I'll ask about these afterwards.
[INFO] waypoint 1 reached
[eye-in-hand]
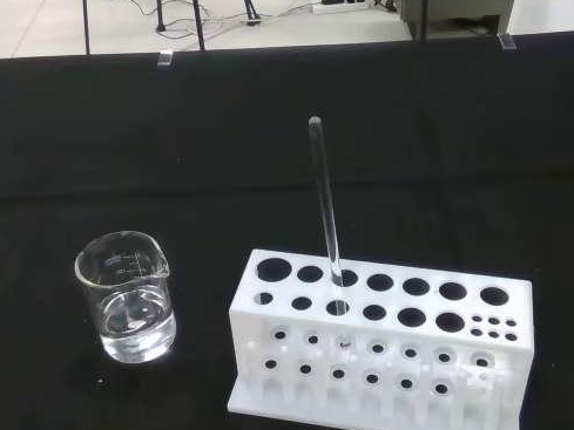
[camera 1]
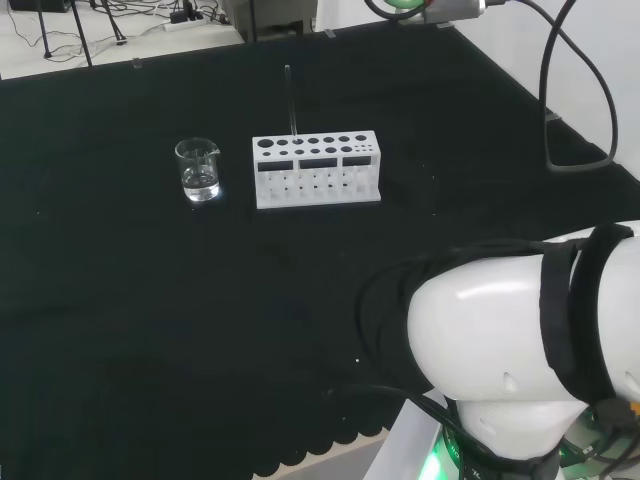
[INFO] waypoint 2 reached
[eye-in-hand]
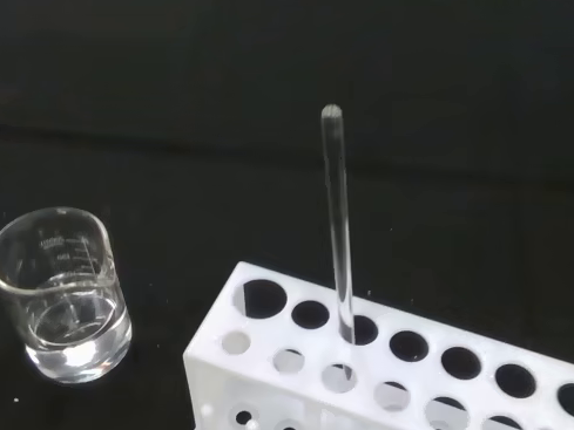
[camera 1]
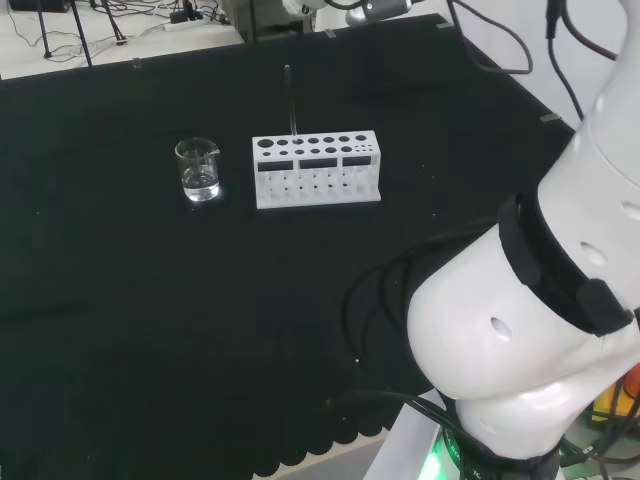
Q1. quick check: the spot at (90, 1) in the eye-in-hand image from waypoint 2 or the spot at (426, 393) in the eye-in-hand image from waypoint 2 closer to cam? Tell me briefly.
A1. The spot at (426, 393) in the eye-in-hand image from waypoint 2 is in front.

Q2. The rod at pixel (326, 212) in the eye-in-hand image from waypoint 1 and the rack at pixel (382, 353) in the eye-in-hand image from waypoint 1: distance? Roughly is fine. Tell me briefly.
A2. Roughly 12 centimetres.

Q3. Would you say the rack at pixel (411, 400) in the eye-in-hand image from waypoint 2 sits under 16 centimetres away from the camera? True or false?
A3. false

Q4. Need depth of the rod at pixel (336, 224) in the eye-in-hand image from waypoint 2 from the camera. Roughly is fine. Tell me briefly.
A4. Looks like 32 centimetres.

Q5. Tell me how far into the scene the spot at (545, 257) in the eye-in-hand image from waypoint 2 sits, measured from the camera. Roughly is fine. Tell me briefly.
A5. Roughly 54 centimetres from the viewpoint.

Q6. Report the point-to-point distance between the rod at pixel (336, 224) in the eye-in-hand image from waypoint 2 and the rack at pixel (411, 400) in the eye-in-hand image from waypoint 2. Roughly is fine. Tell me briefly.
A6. approx 11 centimetres

